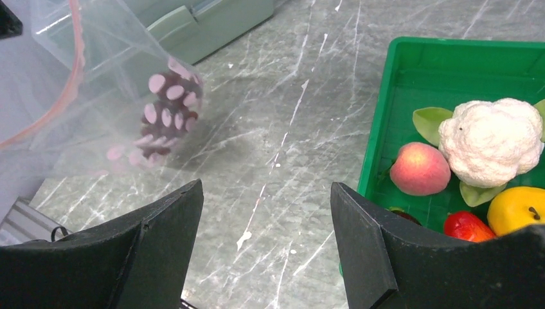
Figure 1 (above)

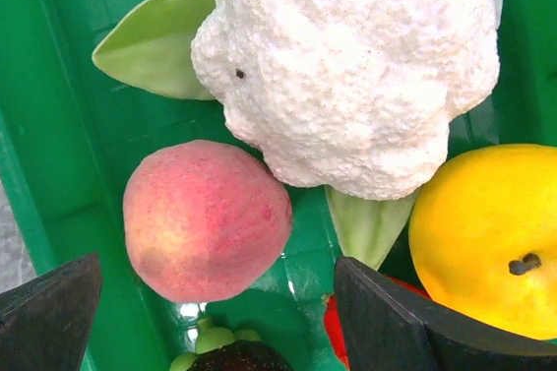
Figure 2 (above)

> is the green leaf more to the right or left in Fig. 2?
left
